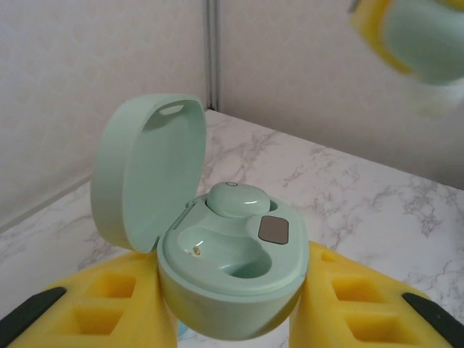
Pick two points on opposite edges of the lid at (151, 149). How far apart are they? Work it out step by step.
Physical size ~ 3.7 cm
Edge pixels: (127, 248), (166, 94)
Size in pixels = sqrt((166 - 127)**2 + (248 - 94)**2) = 159 px
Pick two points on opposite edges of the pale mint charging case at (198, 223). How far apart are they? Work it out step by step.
Physical size ~ 5.8 cm
Edge pixels: (109, 122), (283, 319)
Size in pixels = sqrt((283 - 109)**2 + (319 - 122)**2) = 263 px
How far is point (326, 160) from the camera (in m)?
0.658
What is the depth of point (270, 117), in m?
0.838
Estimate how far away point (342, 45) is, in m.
0.632
